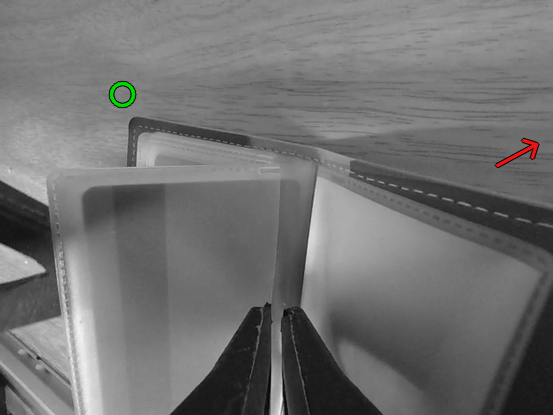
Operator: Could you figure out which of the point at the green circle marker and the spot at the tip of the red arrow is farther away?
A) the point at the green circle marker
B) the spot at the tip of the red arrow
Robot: A) the point at the green circle marker
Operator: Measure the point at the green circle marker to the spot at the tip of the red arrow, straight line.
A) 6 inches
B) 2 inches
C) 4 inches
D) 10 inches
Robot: A) 6 inches
